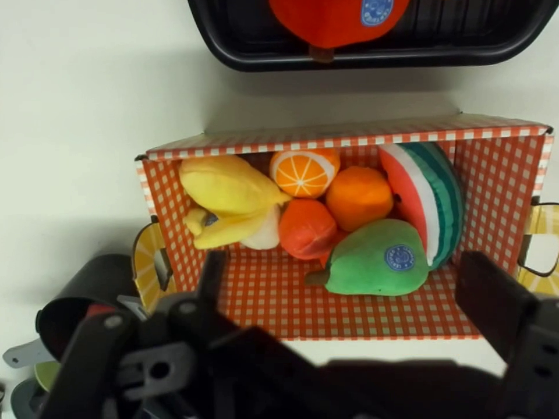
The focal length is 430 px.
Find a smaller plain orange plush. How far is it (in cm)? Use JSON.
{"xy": [360, 202], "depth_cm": 34.3}
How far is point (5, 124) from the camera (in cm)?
40.0
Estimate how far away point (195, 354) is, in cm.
10.3
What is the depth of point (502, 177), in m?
0.293
